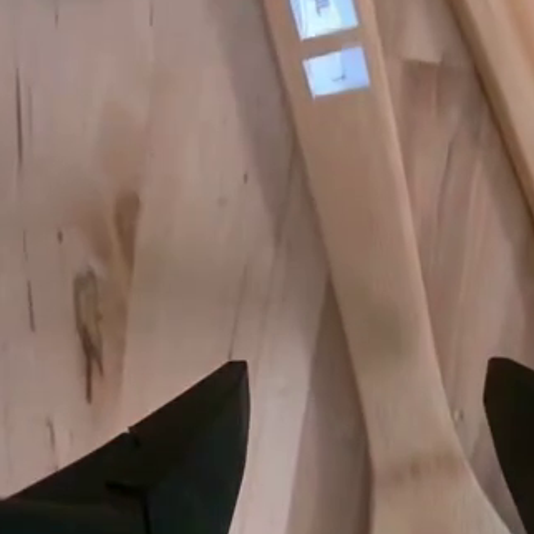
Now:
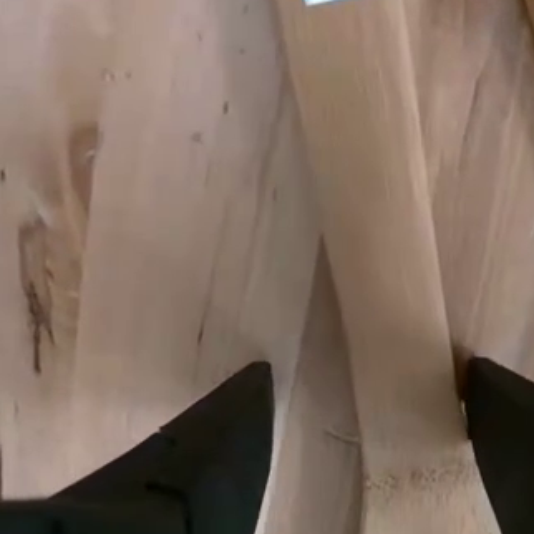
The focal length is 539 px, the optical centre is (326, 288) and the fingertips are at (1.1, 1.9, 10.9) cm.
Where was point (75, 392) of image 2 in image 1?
[121, 417]
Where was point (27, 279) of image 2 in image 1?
[80, 322]
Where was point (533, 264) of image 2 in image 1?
[501, 293]
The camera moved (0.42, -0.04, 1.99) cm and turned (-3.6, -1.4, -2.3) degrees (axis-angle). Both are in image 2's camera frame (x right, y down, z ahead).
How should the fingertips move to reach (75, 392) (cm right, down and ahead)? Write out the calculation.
In image 1: (121, 417)
Lens distortion: small
Without the rotation = (121, 417) rotated by (3.6, 1.4, 2.3) degrees = (134, 373)
Shift in x = 134 − 75 = 59 px
Pixels from centre = 134 − 326 = -192 px
Depth = (focal length × move right − pixels from centre × move ahead) ÷ shift = (539 × 0.42 − (-192) × 1.99) ÷ 59 = (226.38 − (-382.08)) ÷ 59 = 608.46 ÷ 59 = 10.3 cm
Right of the camera = (x − centre x) × depth ÷ focal length = (75 − 326) × 10.3 ÷ 539 = -4.8 cm
Down from the camera = (y − centre y) × depth ÷ focal length = (392 − 288) × 10.3 ÷ 539 = 2.0 cm
Offset = (right, down, depth) − fingertips = (-4.8, 2.0, 10.3) − (1.1, 1.9, 10.9) = (-5.9, 0.1, -0.6) cm
Would closing now pinch that exact spot? no
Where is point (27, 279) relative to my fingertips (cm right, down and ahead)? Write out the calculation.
In image 1: (80, 322)
Lens distortion: small
Without the rotation = (80, 322) rotated by (3.6, 1.4, 2.3) degrees = (96, 278)
Shift in x = 96 − 27 = 69 px
Pixels from centre = 96 − 326 = -230 px
Depth = (focal length × move right − pixels from centre × move ahead) ÷ shift = (539 × 0.42 − (-230) × 1.99) ÷ 69 = (226.38 − (-457.7)) ÷ 69 = 684.08 ÷ 69 = 9.9 cm
Right of the camera = (x − centre x) × depth ÷ focal length = (27 − 326) × 9.9 ÷ 539 = -5.5 cm
Down from the camera = (y − centre y) × depth ÷ focal length = (279 − 288) × 9.9 ÷ 539 = -0.2 cm
Offset = (right, down, depth) − fingertips = (-5.5, -0.2, 9.9) − (1.1, 1.9, 10.9) = (-6.6, -2.1, -1.0) cm
Would closing now pinch that exact spot? no
